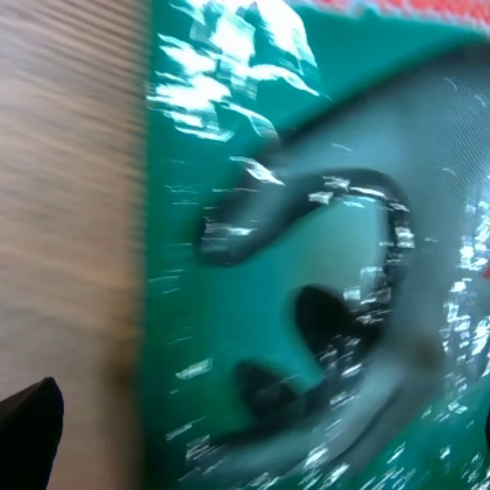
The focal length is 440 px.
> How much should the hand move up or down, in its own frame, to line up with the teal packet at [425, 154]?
Nudge it 4.5 centimeters up.
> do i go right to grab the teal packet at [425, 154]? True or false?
True.
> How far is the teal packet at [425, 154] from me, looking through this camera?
About 11.1 centimeters from the camera.
